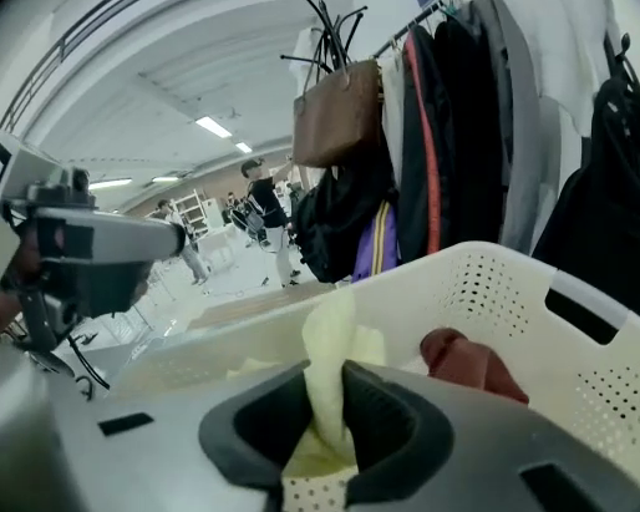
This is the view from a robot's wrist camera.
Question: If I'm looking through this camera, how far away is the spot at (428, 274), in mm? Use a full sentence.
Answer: The distance from the camera to the spot at (428, 274) is 159mm.

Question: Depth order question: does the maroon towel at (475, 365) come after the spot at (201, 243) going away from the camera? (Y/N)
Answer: N

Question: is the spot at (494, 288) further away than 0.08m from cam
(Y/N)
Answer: Y

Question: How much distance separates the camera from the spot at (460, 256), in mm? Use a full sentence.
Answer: The depth of the spot at (460, 256) is 162mm.

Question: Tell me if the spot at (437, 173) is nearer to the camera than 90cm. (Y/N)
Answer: Y

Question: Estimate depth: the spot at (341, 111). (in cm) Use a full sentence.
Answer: Along the camera's viewing axis, the spot at (341, 111) is 45.3cm out.

